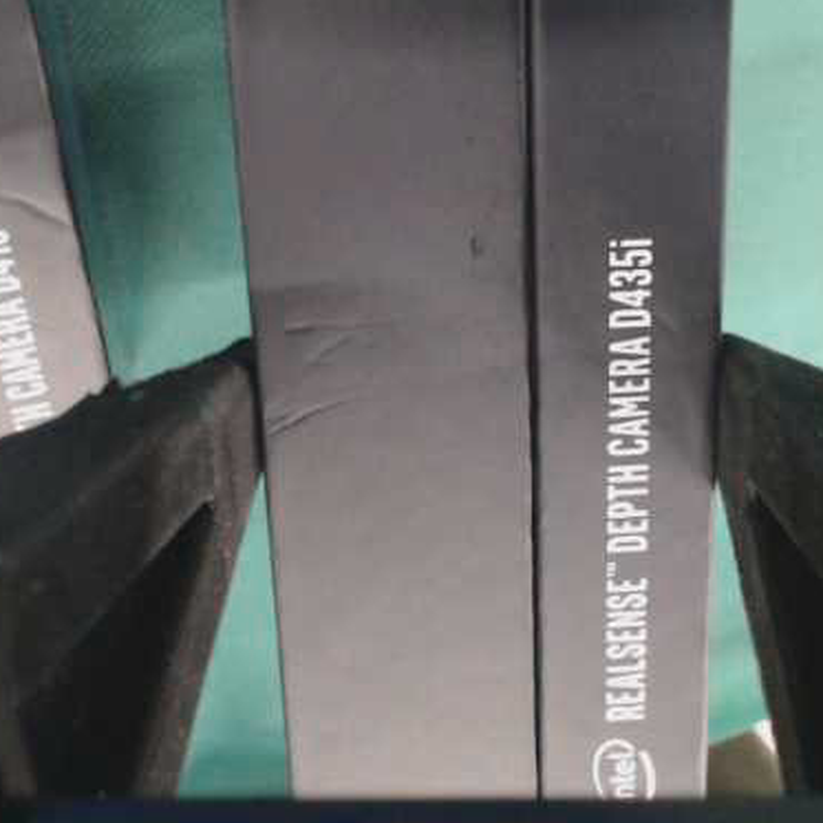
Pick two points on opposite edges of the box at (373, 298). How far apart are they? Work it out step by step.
True size ≈ 2.9 cm
Endpoints: (254, 301), (525, 296)
Size in the image = √((525 - 254)² + (301 - 296)²) = 271 px
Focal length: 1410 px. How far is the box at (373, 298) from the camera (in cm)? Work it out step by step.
Distance = focal length × true size / size in the image = 1410 × 2.9 / 271 = 15.1 cm
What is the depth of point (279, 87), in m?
0.142
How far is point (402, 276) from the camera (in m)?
0.149
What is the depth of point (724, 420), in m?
0.157
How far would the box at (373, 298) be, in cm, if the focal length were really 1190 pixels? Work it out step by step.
Distance = focal length × true size / size in the image = 1190 × 2.9 / 271 = 12.7 cm
